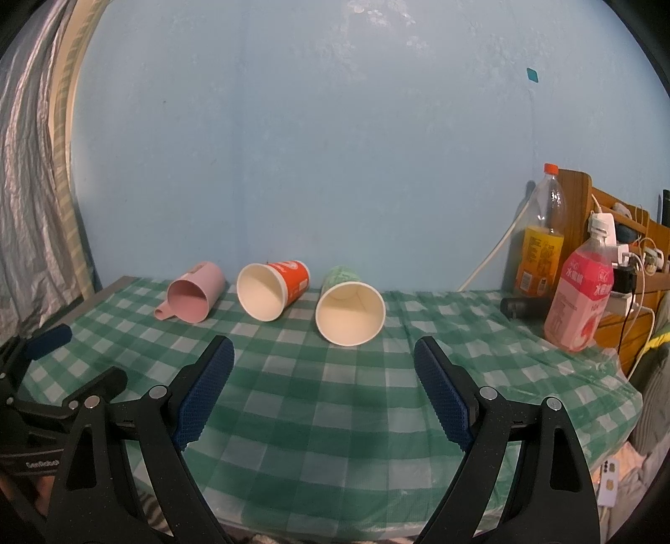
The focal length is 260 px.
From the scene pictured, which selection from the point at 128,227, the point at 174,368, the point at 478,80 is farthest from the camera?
the point at 128,227

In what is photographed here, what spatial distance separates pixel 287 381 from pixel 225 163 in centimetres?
37.1

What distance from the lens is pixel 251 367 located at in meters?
0.278

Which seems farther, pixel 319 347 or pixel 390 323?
pixel 390 323

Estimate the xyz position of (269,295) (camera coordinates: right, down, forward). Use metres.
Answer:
(-0.089, 0.039, 0.411)

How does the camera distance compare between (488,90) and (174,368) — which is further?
(488,90)

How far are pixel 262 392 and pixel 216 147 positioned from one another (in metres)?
0.403

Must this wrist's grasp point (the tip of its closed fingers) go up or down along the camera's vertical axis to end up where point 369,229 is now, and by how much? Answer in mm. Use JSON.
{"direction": "up", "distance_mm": 108}

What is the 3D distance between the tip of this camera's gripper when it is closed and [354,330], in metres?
0.217

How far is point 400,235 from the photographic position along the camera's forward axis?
17.00 inches

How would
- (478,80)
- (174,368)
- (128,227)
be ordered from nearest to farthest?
(174,368) → (478,80) → (128,227)

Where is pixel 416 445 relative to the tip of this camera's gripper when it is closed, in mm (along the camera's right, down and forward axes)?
(79, 115, 48)

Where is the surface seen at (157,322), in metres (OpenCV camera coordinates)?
(-0.270, 0.082, 0.347)

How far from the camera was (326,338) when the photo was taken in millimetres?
315

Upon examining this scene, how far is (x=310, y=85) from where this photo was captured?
34.7 centimetres

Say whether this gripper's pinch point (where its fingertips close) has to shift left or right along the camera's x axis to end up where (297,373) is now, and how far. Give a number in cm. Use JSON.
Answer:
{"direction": "left", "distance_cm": 3.1}

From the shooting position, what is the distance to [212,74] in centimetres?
34.2

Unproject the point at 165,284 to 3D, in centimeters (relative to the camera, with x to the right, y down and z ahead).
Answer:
(-34.2, 2.8, 47.8)

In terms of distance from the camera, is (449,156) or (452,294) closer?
(449,156)

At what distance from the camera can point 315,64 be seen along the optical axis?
0.331 metres

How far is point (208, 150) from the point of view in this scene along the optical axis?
0.400m

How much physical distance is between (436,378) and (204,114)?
1.678 ft

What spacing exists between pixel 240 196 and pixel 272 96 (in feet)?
0.620

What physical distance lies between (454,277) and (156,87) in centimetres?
72.9

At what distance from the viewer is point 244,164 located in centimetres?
40.7

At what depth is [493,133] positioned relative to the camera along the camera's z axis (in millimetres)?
342

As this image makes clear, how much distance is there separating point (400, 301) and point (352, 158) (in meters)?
0.252
